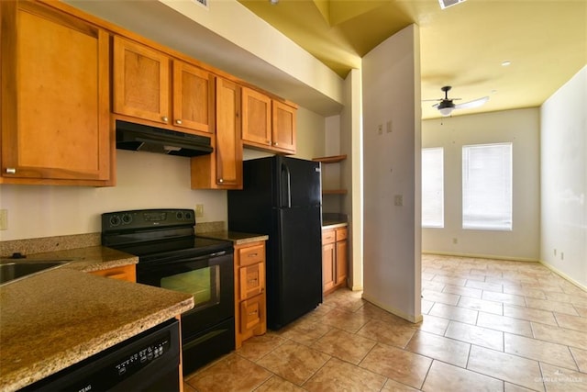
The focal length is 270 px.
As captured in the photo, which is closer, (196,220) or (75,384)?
(75,384)

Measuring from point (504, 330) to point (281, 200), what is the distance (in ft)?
8.05

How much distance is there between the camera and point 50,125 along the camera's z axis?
1557 millimetres

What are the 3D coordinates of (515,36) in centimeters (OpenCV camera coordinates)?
(236, -170, 292)

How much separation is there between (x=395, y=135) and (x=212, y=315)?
2511 millimetres

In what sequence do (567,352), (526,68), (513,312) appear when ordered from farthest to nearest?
(526,68) > (513,312) > (567,352)

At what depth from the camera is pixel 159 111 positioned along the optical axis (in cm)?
205

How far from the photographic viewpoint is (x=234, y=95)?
8.61 ft

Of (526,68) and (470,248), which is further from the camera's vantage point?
(470,248)

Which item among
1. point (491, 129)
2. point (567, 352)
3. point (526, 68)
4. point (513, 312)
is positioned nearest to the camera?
point (567, 352)

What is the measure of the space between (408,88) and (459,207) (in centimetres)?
389

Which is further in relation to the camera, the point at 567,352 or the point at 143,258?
the point at 567,352

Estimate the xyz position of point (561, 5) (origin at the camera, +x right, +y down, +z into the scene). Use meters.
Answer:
(2.40, -1.70, 2.45)

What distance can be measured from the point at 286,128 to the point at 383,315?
2371 mm

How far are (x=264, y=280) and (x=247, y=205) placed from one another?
29.8 inches

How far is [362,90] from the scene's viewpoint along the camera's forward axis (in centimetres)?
350

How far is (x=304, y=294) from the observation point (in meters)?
2.89

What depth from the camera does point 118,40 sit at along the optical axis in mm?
1831

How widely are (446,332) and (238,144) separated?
2.67m

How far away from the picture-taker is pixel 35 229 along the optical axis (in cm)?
176

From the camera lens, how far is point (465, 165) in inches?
222

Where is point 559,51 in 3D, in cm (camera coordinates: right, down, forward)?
(313, -170, 323)

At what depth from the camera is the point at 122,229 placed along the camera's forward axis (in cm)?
209
